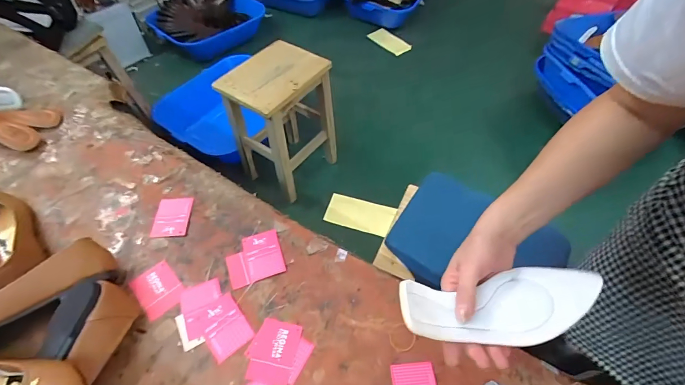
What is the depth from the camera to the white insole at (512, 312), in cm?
35.1
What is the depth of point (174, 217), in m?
0.554
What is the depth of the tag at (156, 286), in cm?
48.5
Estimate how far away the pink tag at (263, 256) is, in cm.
51.9
